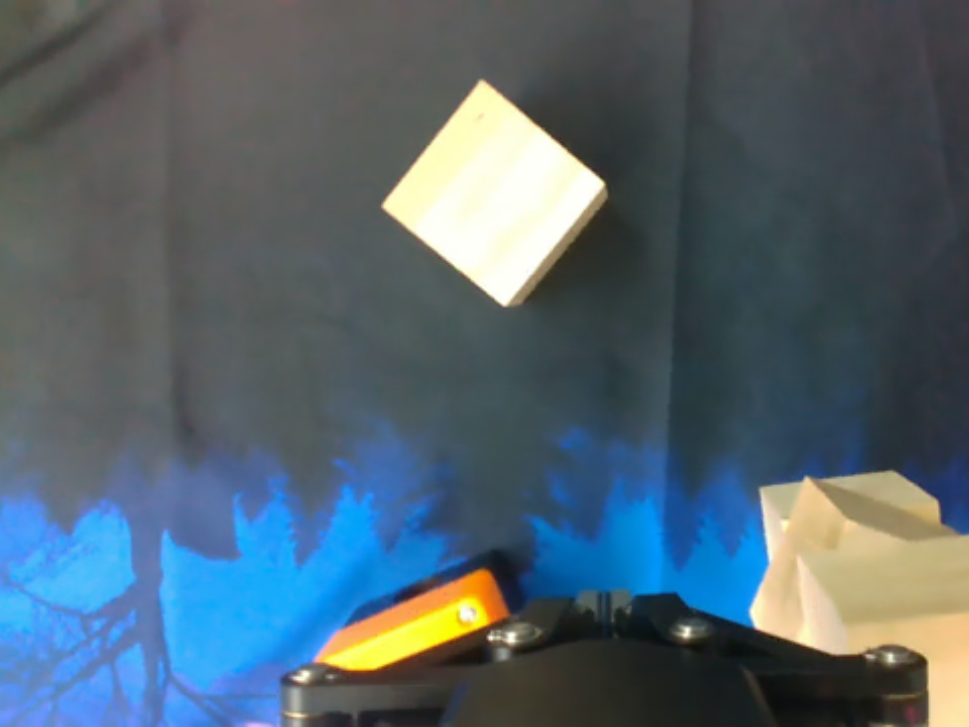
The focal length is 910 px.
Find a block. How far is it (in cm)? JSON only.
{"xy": [497, 198], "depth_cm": 34.0}
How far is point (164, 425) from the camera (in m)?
0.406
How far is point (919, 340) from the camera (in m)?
0.404
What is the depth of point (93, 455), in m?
0.407
